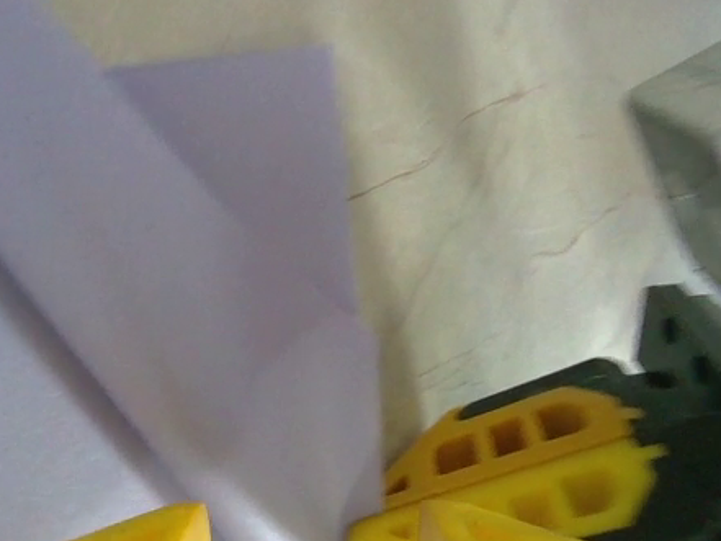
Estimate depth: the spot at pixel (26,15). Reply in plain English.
82 mm.
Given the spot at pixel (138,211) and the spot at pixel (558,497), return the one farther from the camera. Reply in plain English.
The spot at pixel (558,497).
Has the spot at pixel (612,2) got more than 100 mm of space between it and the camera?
Yes.
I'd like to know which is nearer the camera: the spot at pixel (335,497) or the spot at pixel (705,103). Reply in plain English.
I'd say the spot at pixel (705,103).
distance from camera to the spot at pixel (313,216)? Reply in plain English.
It's about 123 mm away.
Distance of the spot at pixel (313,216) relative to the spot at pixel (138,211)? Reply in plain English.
Approximately 36 mm.
